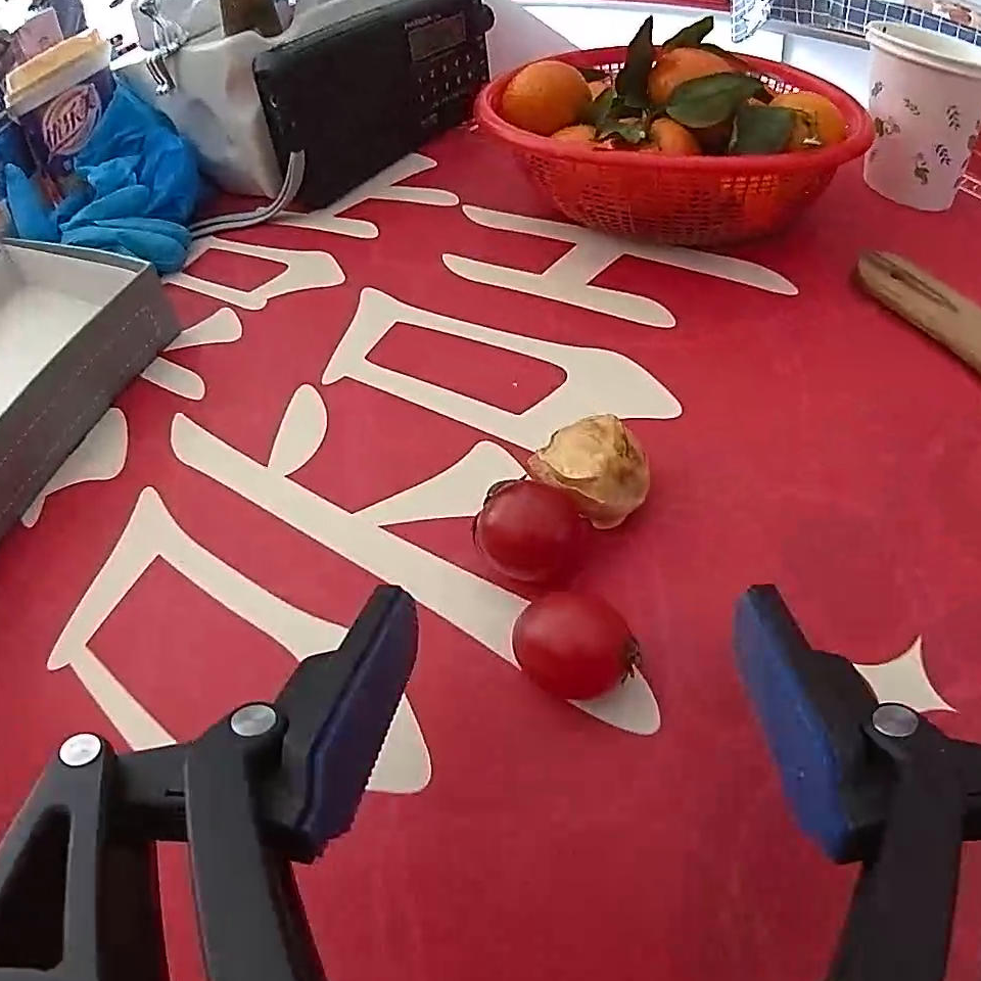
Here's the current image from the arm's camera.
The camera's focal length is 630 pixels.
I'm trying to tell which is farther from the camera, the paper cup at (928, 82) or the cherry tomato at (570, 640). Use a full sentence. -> Comparing the cherry tomato at (570, 640) and the paper cup at (928, 82), the more distant object is the paper cup.
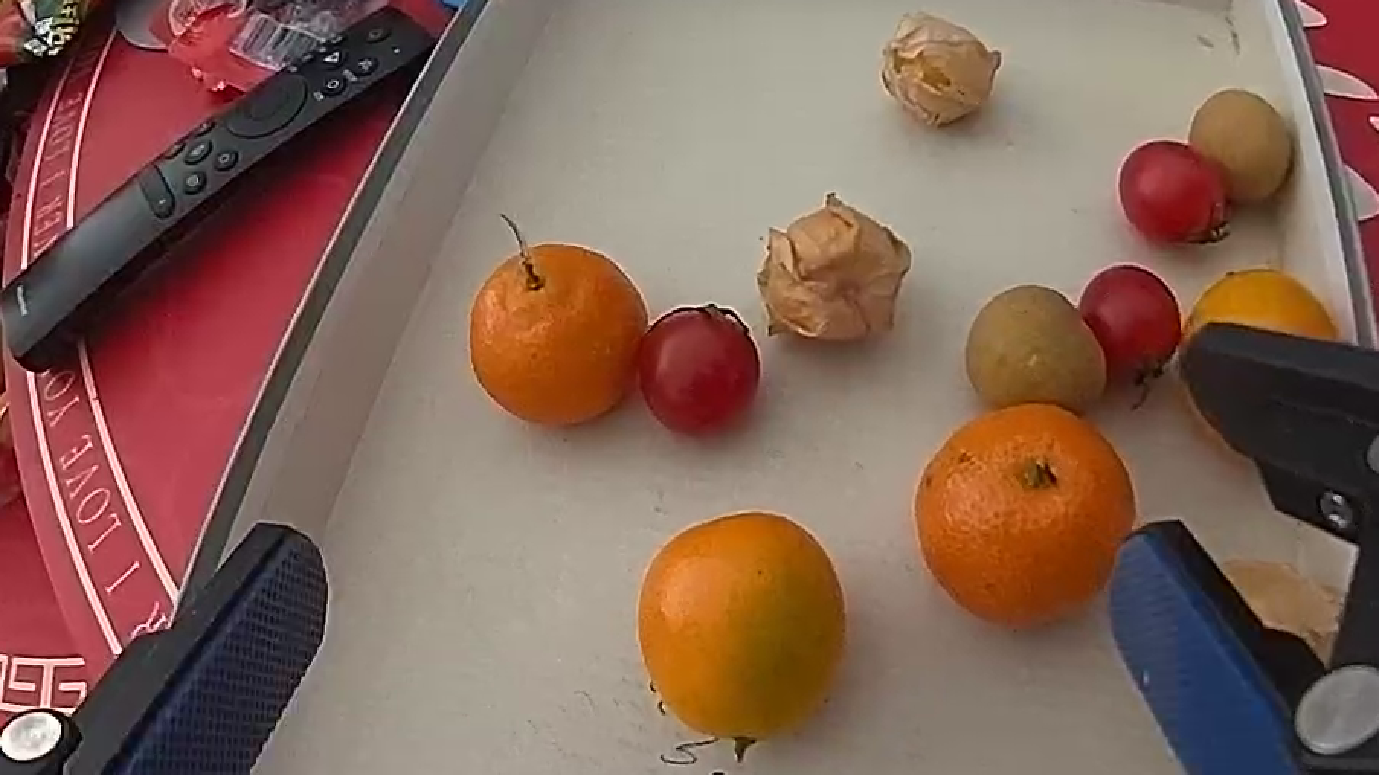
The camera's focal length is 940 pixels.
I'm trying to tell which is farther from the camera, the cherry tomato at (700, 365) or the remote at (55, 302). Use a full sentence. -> Comparing the remote at (55, 302) and the cherry tomato at (700, 365), the more distant object is the remote.
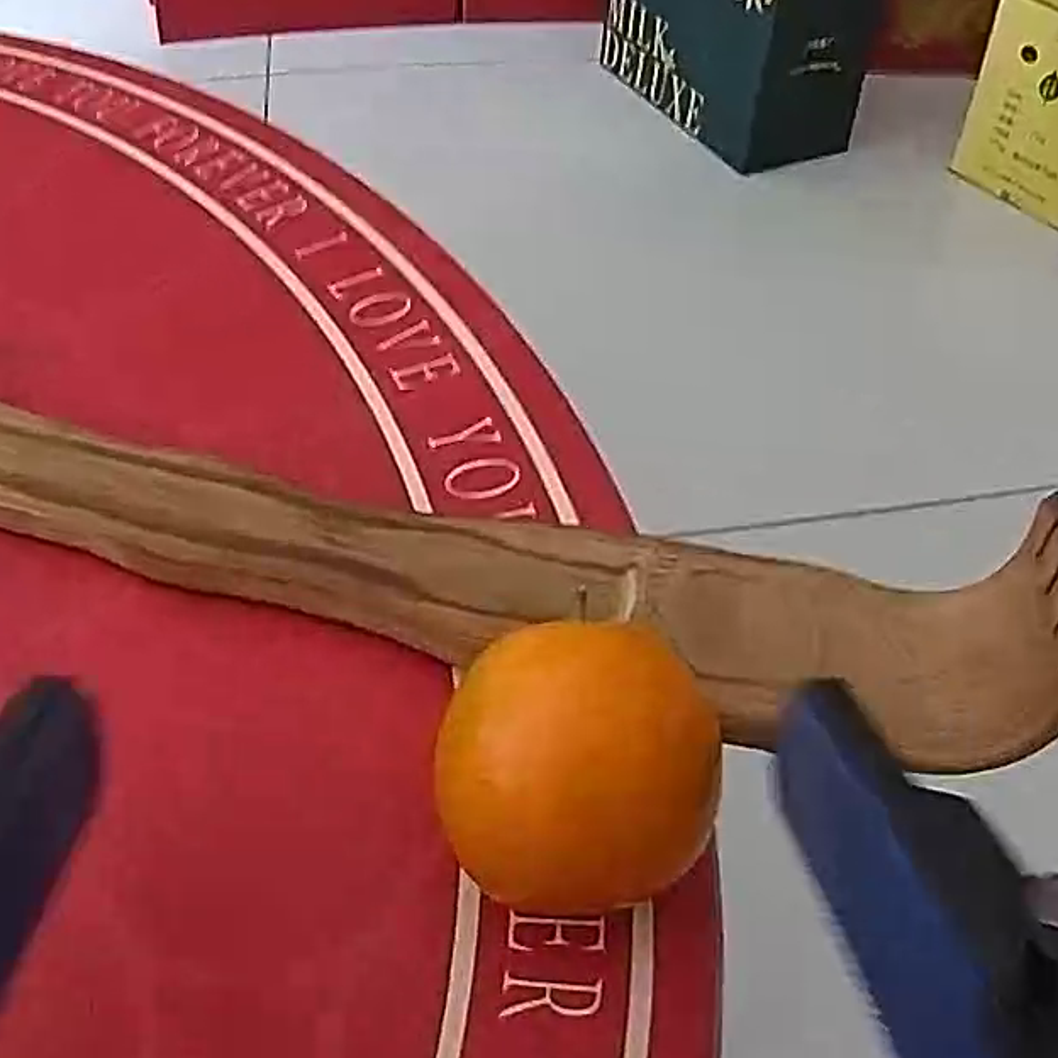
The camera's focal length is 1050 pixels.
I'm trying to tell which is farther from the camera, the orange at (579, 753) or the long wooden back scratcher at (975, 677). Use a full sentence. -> Comparing the long wooden back scratcher at (975, 677) and the orange at (579, 753), the more distant object is the long wooden back scratcher.
